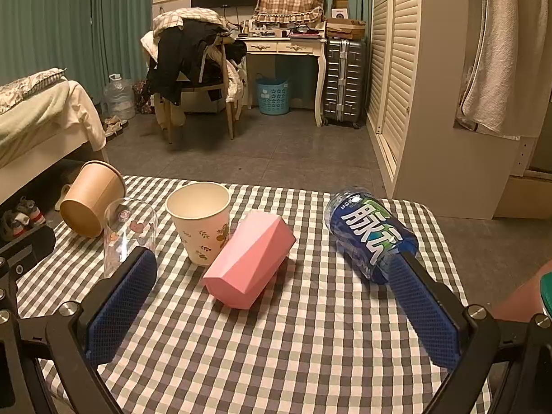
Of the brown paper cup at x=197, y=208 and the pink box at x=250, y=259, which is a longer way from the camera?
The brown paper cup lies farther out.
The pink box at x=250, y=259 less wide than 78 millimetres?
Yes
